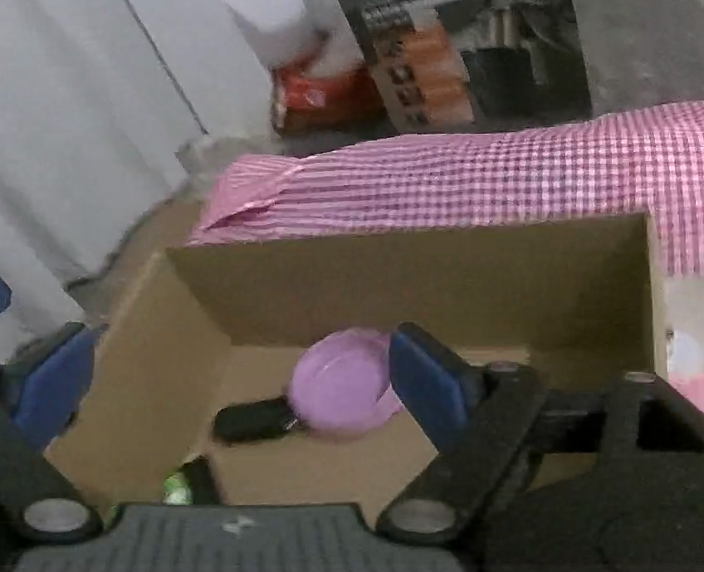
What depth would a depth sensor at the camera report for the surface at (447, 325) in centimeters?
39.5

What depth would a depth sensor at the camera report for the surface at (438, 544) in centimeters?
6.0

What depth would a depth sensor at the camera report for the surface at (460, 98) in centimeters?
122.9

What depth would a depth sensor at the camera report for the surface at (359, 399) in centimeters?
40.9

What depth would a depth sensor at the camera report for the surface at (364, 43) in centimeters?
116.5

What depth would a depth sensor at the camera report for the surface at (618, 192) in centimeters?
44.4

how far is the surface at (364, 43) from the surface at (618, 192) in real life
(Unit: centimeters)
84.8

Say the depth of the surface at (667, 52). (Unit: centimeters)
124.7

